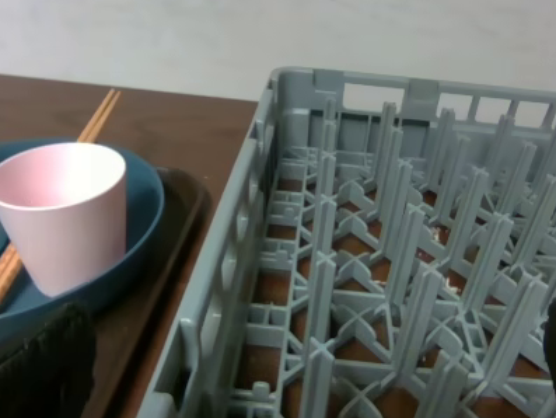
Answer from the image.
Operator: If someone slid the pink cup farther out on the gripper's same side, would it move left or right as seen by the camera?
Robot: left
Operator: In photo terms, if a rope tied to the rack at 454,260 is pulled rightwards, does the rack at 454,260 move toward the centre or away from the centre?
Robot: away from the centre
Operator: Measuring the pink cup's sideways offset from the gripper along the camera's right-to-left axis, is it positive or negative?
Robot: positive
